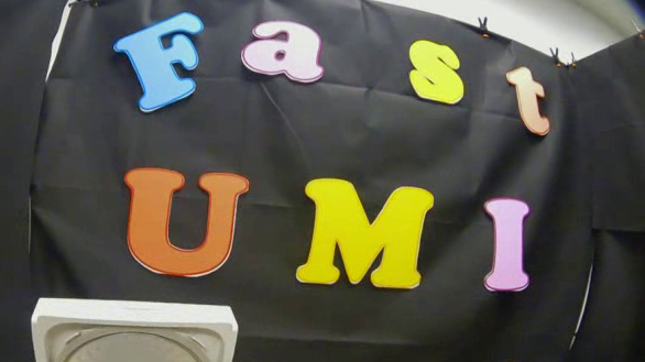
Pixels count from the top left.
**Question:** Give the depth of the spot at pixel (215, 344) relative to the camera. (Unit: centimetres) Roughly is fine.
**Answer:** ~33 cm.

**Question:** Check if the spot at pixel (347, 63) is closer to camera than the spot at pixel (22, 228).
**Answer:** No.

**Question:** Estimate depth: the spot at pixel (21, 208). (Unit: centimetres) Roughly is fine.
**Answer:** ~61 cm.

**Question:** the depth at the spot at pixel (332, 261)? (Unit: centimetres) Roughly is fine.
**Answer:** ~80 cm.

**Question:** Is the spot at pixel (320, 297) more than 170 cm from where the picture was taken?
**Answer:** No.

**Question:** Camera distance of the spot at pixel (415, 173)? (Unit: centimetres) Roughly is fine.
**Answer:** ~89 cm.

